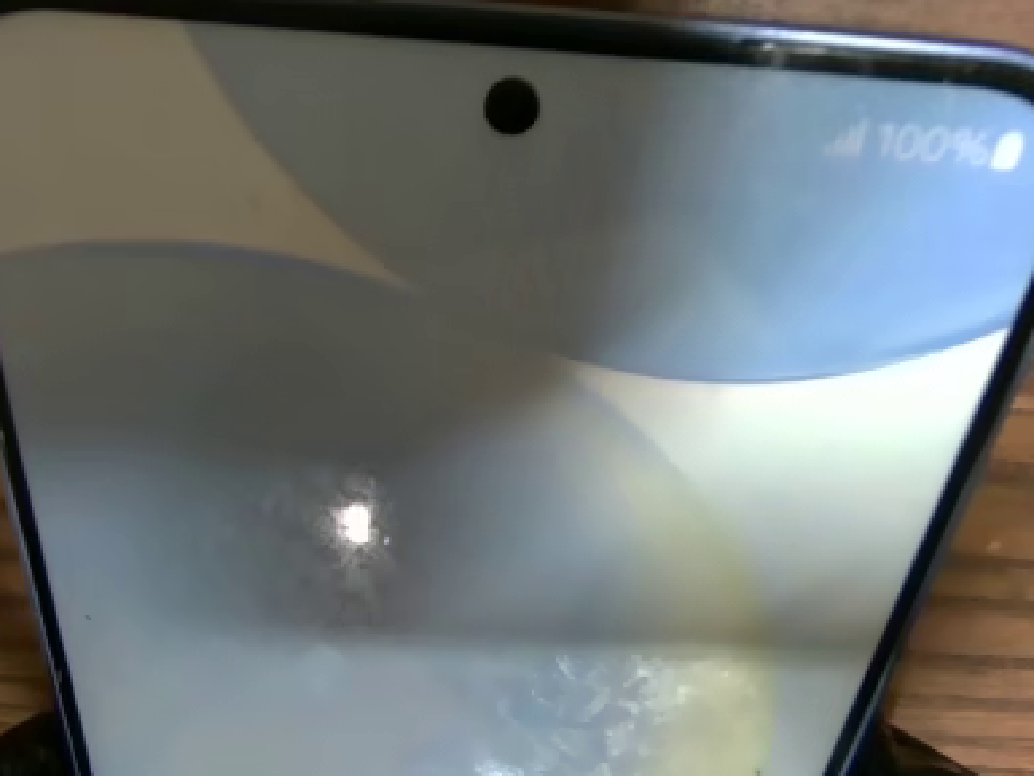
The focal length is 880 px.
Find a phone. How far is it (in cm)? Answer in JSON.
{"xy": [503, 312], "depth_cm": 6.1}
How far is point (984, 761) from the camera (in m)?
0.10
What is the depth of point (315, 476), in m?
0.07
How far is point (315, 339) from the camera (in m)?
0.06
